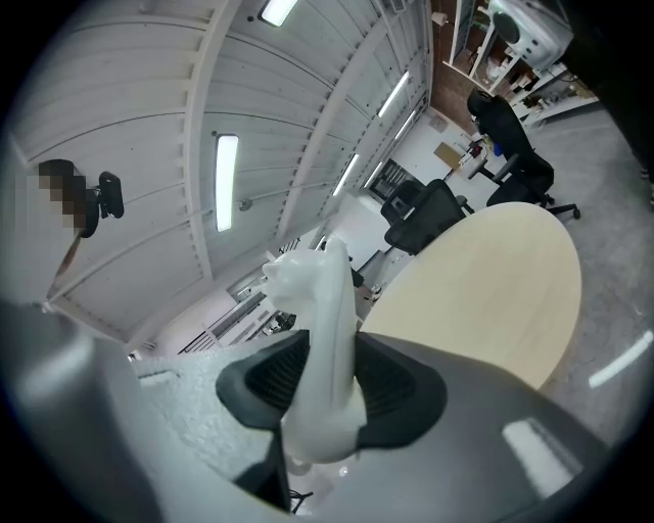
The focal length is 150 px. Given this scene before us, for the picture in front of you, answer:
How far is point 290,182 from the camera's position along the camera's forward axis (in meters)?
2.695

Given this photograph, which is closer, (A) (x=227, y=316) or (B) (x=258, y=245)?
(A) (x=227, y=316)

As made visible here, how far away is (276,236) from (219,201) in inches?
93.42

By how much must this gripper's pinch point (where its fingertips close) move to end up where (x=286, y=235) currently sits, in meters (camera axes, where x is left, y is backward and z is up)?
(1.209, -3.824, 0.624)

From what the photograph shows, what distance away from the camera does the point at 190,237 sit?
163.0cm

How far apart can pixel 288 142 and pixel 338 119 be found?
1.179 meters

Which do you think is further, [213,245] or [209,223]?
[213,245]

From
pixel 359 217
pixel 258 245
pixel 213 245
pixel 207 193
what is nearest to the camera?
pixel 207 193

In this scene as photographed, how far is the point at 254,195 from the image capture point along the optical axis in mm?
2198

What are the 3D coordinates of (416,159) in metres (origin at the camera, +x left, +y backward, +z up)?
(-3.239, -5.065, 3.808)

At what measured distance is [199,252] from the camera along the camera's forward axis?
1.840 meters

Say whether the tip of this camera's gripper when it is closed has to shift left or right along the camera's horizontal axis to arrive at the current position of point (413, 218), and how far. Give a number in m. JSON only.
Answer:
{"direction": "right", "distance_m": 0.457}

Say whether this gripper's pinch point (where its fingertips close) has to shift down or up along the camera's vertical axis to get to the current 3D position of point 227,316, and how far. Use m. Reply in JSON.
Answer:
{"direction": "down", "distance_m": 0.782}

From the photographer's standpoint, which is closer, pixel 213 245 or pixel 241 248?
pixel 213 245

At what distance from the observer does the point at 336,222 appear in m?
5.794

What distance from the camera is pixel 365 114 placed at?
8.862ft

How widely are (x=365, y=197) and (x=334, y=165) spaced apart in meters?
2.355

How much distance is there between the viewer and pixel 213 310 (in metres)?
5.704

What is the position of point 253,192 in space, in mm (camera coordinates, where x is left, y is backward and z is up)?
(1216, -2130, 993)

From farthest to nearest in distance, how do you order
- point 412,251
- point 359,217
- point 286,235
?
point 359,217
point 286,235
point 412,251

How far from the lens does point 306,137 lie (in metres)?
2.096

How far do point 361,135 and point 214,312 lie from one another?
8443 mm

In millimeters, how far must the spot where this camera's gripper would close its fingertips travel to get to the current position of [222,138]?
1544

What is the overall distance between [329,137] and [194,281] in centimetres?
360.5

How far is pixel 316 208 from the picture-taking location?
455.5 cm

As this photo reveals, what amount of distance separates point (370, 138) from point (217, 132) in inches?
157.08

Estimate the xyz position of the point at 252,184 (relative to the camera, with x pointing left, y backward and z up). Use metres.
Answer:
(1.174, -2.002, 1.067)
